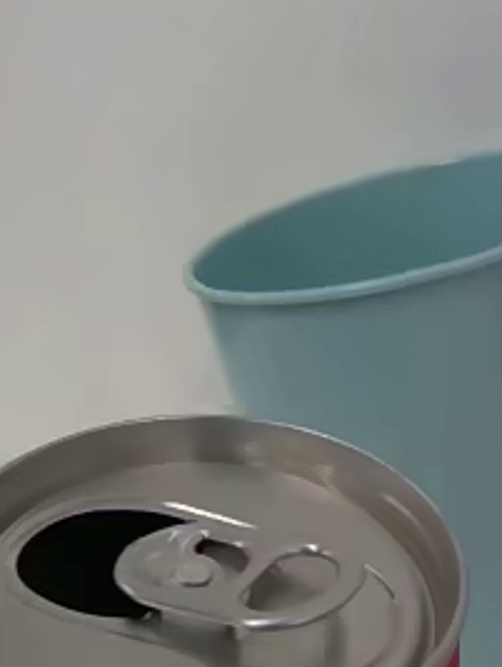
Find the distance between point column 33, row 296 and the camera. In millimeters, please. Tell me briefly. Looks like 656 millimeters.
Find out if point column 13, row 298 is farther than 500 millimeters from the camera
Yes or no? yes
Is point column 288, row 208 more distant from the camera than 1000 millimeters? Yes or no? no
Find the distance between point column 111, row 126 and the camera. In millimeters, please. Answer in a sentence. It's roughly 546 millimeters from the lens.
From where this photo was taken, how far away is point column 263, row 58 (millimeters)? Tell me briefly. Roughly 470 millimeters from the viewpoint.
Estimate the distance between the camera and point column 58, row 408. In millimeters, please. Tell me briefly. About 695 millimeters.
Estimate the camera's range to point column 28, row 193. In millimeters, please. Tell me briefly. 614 millimeters, roughly.
